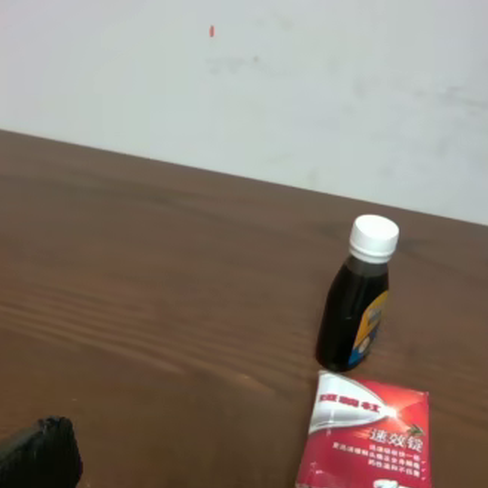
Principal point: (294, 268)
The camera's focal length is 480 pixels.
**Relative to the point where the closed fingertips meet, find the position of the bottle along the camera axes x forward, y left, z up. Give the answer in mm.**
(226, -41, 13)

